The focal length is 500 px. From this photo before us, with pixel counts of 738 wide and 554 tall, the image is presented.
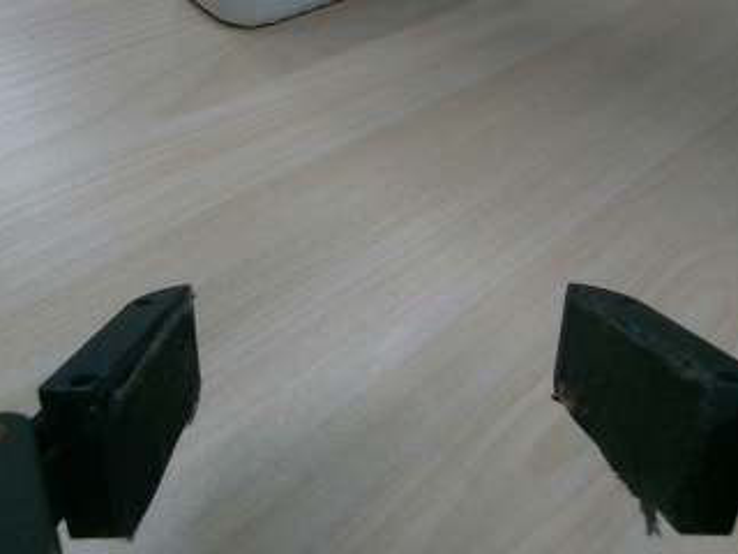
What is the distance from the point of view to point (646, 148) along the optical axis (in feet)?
0.734

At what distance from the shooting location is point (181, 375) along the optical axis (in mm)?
87

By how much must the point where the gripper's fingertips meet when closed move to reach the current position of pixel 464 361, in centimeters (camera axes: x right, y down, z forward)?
(2.5, 1.7, 3.5)

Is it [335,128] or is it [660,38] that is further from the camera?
[660,38]

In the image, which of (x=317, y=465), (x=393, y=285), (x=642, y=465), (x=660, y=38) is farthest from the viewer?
(x=660, y=38)

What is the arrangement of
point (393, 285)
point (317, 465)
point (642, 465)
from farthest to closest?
1. point (393, 285)
2. point (317, 465)
3. point (642, 465)

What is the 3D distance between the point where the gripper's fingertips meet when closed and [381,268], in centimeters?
5.1

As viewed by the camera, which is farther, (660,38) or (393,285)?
(660,38)

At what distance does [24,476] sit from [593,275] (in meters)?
0.170

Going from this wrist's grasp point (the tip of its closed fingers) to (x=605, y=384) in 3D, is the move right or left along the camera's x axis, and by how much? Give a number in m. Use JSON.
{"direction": "right", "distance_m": 0.036}

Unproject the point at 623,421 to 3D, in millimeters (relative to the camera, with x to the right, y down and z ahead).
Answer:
(40, 23, 81)

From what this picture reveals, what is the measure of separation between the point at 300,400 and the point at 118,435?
0.241ft

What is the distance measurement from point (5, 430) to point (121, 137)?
5.89 inches

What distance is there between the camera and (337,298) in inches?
6.09

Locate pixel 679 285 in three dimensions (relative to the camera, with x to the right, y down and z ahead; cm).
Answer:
(10.7, 0.3, 17.9)

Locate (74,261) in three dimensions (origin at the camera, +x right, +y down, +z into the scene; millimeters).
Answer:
(-90, -5, 148)

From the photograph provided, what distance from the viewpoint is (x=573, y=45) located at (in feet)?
0.882

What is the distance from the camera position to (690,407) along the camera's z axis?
68 millimetres

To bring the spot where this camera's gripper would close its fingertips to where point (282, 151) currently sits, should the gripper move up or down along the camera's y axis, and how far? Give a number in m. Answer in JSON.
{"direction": "up", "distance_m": 0.055}

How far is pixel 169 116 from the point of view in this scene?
191 millimetres

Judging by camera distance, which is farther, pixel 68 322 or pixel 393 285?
pixel 393 285

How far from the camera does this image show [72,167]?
6.68 inches

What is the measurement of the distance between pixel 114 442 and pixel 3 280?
110 mm

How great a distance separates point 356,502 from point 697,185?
0.624 feet

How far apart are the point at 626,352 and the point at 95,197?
161 mm

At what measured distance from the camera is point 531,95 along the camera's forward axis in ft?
0.771

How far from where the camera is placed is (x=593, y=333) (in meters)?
0.088
